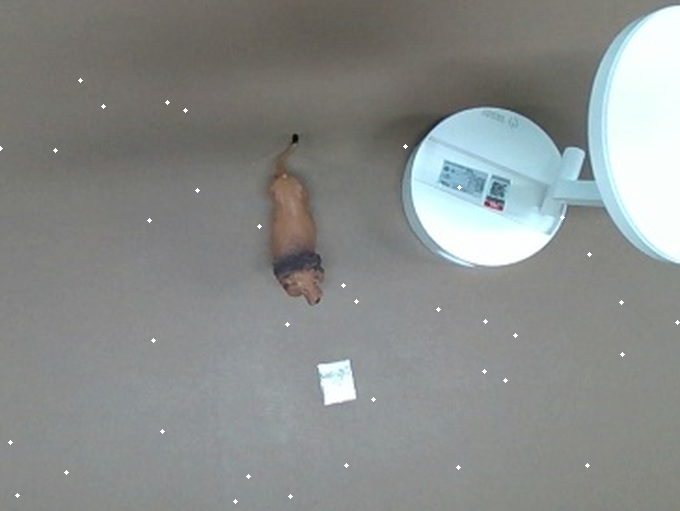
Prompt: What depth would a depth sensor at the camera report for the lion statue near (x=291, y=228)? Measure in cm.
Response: 50.0

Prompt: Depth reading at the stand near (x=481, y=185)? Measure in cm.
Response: 53.3

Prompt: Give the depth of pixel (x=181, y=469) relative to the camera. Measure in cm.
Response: 53.3

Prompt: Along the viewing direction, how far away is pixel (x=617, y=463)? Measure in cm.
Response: 55.9

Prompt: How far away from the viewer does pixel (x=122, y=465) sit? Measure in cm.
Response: 53.0

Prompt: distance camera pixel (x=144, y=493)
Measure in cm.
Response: 53.1

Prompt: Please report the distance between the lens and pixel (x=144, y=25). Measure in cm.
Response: 54.7

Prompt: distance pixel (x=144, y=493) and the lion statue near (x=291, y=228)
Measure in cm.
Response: 22.1

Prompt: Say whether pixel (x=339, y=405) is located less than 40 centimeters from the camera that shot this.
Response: Nope.

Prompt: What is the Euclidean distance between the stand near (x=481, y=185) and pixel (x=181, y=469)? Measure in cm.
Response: 30.1

